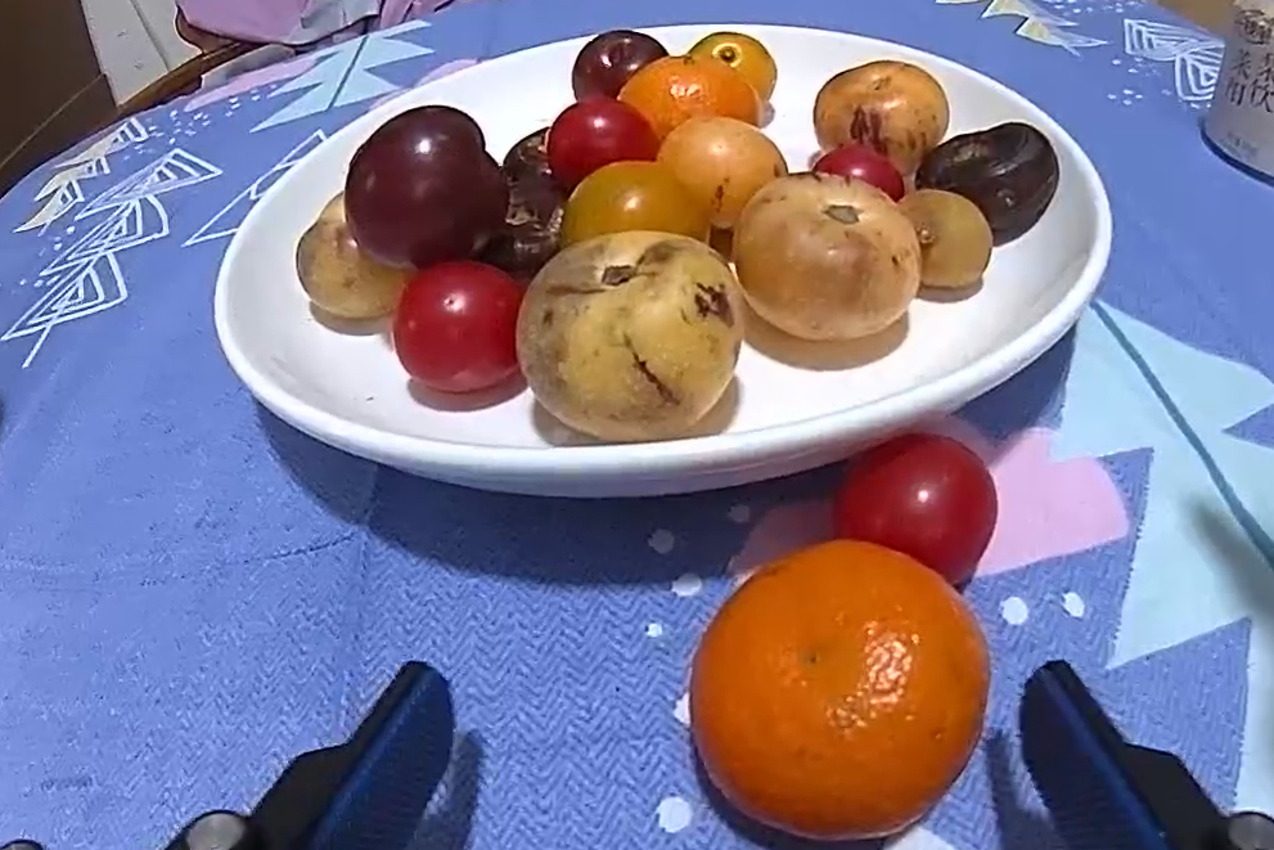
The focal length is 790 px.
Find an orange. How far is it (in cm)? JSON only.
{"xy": [842, 669], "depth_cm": 10.3}
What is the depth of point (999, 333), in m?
0.178
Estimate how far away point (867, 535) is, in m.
0.140
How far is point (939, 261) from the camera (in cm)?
19.3
